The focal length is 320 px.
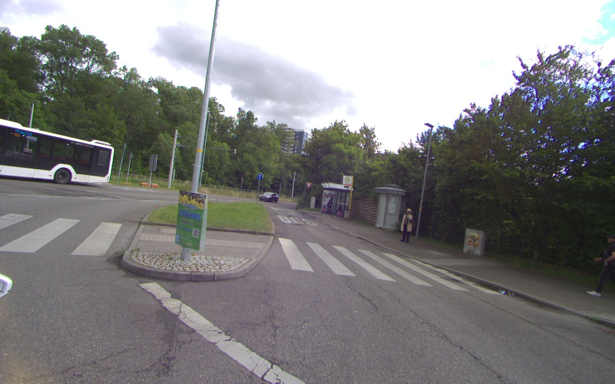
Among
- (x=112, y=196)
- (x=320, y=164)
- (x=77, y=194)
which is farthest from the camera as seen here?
(x=320, y=164)

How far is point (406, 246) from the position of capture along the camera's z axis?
47.9 feet

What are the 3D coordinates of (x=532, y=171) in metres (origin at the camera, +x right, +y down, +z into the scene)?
(8.21, -1.03, 11.63)

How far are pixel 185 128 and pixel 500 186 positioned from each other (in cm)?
6309

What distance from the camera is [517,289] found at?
8.77 m

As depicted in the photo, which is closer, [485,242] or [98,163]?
[485,242]

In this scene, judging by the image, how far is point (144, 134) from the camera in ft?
242

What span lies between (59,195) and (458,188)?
61.9 ft

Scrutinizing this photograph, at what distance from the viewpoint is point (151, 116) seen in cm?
6443

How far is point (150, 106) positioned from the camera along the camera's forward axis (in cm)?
6623

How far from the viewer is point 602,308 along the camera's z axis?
25.4 ft

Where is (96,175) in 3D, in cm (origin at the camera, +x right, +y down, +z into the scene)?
(-1448, -167, 2155)

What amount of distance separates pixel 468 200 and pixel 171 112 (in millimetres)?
71951

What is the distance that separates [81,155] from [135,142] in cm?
5764

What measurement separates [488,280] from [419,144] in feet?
47.3

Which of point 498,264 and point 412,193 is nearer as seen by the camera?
point 498,264

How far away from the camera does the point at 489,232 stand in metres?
15.5

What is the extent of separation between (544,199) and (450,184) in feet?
12.8

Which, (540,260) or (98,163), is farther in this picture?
(98,163)

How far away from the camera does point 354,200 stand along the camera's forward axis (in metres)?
27.1

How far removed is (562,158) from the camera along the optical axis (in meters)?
12.7

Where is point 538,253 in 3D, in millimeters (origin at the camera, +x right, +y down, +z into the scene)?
(10294, 2304, 14191)

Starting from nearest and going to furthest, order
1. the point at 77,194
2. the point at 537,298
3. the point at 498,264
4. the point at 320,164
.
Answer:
1. the point at 537,298
2. the point at 498,264
3. the point at 77,194
4. the point at 320,164
